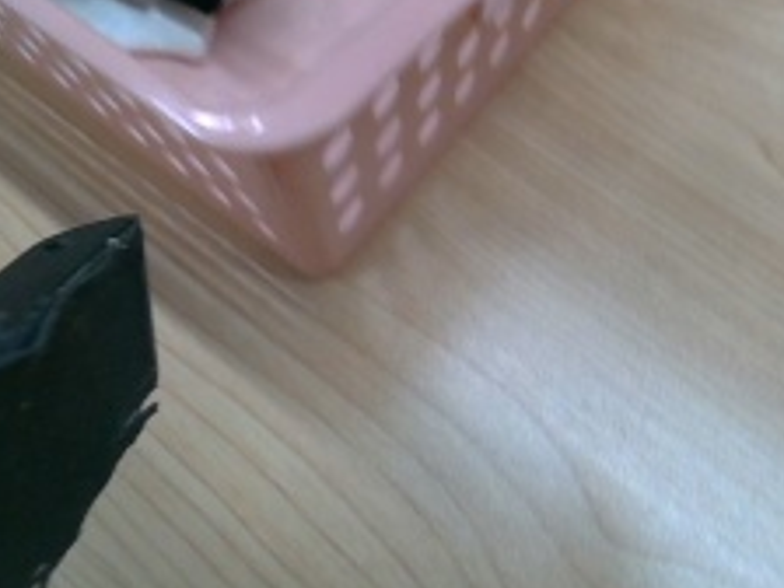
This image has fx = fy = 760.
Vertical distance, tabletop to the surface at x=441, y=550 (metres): 0.000
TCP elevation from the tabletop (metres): 0.079
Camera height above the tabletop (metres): 0.183
